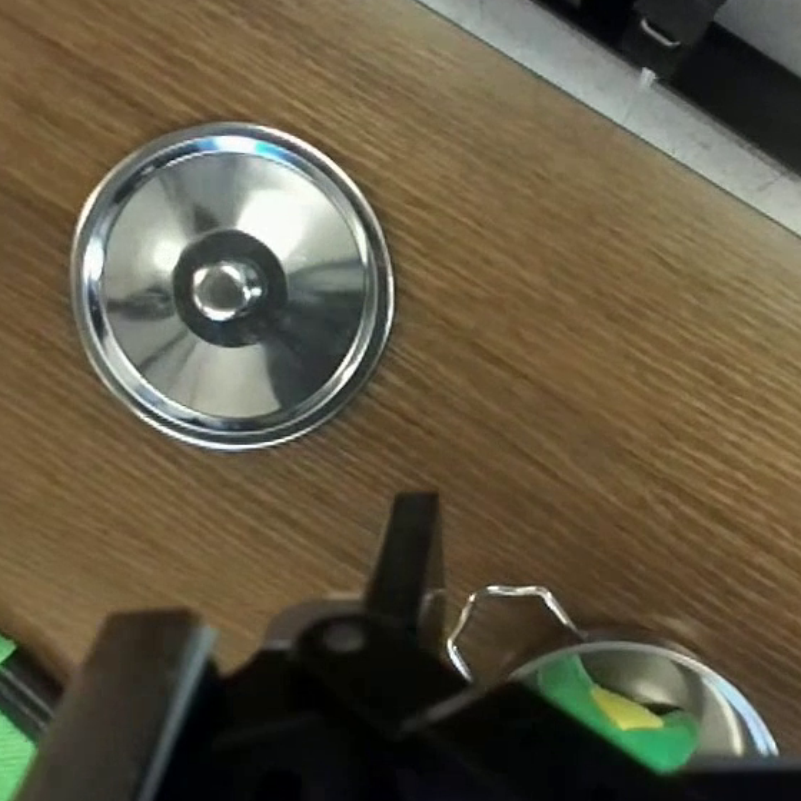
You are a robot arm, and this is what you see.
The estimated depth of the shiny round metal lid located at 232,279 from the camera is 31.5 cm.
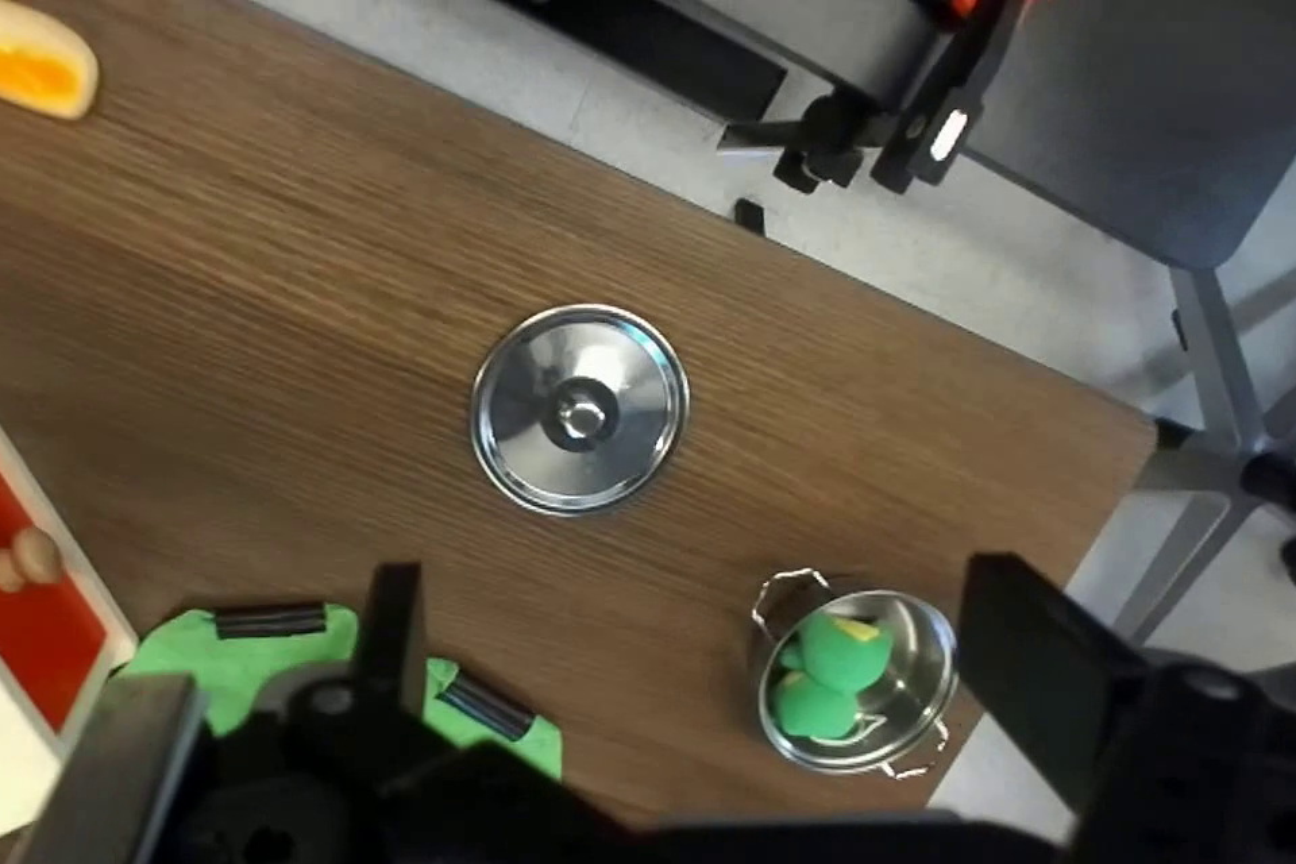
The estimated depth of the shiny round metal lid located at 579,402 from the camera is 43.8 cm.
